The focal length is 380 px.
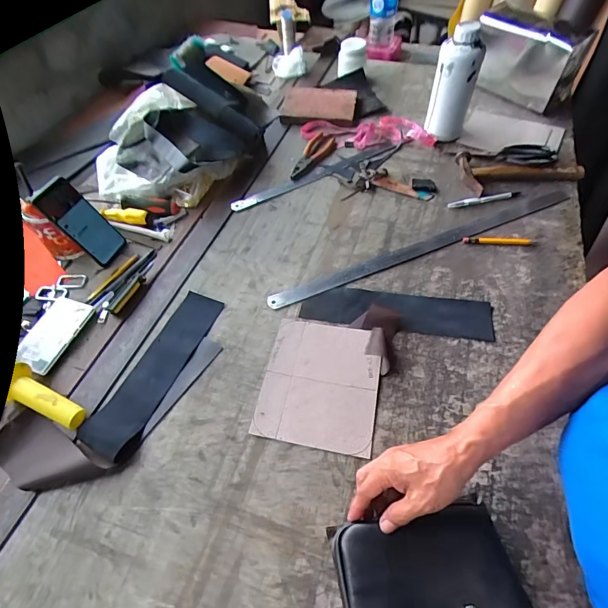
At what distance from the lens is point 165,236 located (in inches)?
29.57

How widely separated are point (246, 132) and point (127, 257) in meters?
0.41

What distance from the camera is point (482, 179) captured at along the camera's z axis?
0.80m

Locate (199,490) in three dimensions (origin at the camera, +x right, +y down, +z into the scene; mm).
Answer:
(-133, 237, 485)

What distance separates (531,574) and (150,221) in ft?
2.62

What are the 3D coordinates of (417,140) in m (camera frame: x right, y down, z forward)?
(0.264, -0.379, 0.886)

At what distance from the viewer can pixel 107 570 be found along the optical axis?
43.8cm

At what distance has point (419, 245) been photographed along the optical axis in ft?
2.36

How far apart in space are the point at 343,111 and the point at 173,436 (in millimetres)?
855

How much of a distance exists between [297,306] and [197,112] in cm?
55.9

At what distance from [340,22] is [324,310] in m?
1.84

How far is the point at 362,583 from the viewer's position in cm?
39.2

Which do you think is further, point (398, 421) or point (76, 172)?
point (76, 172)

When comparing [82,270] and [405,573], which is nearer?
[405,573]

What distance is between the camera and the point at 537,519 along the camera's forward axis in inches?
17.64

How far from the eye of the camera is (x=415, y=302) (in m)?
0.63

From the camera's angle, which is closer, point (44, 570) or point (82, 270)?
point (44, 570)

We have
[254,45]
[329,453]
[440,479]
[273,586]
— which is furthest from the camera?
[254,45]

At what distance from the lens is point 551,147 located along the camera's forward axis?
2.831ft

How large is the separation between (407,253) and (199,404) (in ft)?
1.47

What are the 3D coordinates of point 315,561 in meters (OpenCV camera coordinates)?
(0.013, 0.292, 0.432)

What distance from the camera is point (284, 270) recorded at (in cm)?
69.2

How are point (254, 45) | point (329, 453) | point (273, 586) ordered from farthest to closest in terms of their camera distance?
1. point (254, 45)
2. point (329, 453)
3. point (273, 586)
